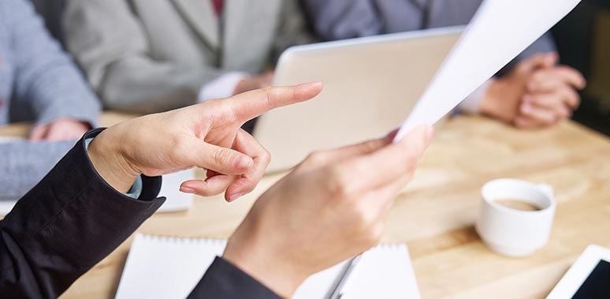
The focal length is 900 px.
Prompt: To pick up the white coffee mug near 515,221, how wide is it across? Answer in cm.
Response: 8.7

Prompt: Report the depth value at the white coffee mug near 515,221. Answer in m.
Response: 0.914

